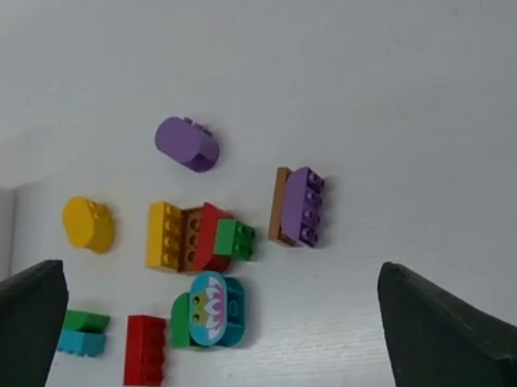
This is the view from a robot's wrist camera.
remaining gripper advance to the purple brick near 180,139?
about 312mm

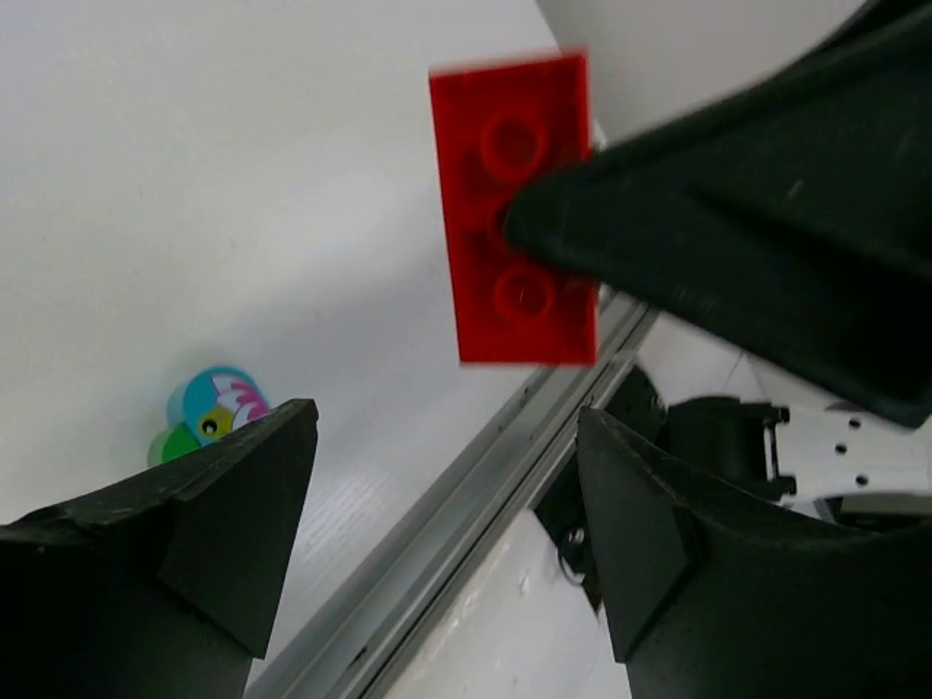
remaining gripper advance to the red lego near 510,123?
about 27mm

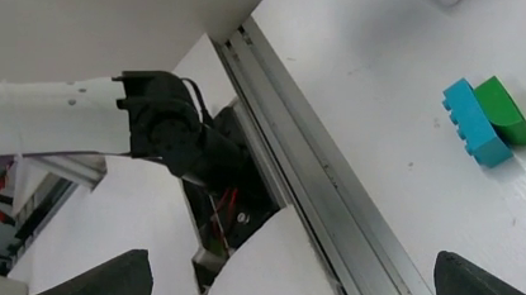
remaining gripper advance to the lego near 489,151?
about 171mm

